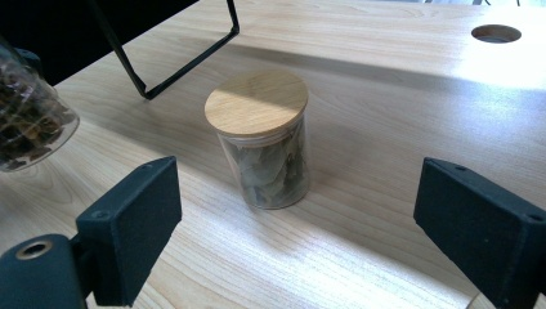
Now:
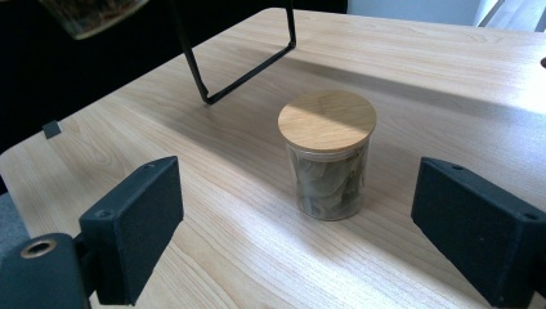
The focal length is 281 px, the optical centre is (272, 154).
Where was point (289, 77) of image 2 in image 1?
[232, 64]
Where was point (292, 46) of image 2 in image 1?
[236, 32]
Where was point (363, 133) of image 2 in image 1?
[294, 112]
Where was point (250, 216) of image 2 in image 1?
[193, 214]
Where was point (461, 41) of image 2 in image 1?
[400, 17]
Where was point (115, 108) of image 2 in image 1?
hidden
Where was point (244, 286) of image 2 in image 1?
[187, 291]
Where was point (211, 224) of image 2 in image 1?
hidden
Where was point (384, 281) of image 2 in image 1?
[332, 265]
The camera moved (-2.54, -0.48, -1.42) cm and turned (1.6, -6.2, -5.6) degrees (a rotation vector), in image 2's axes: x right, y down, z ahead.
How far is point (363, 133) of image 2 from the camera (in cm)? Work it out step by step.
Same point in image 1: (294, 112)
Lens distortion: small
Without the rotation = (294, 112) rotated by (-1.6, 6.2, 5.6) degrees = (328, 123)
Disparity in x = 328 − 363 = -35 px
Pixels from centre = 328 − 272 = 56 px
Depth = (focal length × move right − pixels from centre × move ahead) ÷ disparity = (281 × (-2.54) − 56 × (-1.42)) ÷ (-35) = (-713.74 − (-79.52)) ÷ (-35) = -634.22 ÷ (-35) = 18.1 cm
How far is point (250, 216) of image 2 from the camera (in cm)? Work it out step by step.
Same point in image 1: (193, 214)
Lens distortion: small
Without the rotation = (193, 214) rotated by (-1.6, 6.2, 5.6) degrees = (219, 214)
Disparity in x = 219 − 250 = -31 px
Pixels from centre = 219 − 272 = -53 px
Depth = (focal length × move right − pixels from centre × move ahead) ÷ disparity = (281 × (-2.54) − (-53) × (-1.42)) ÷ (-31) = (-713.74 − 75.26) ÷ (-31) = -789 ÷ (-31) = 25.5 cm
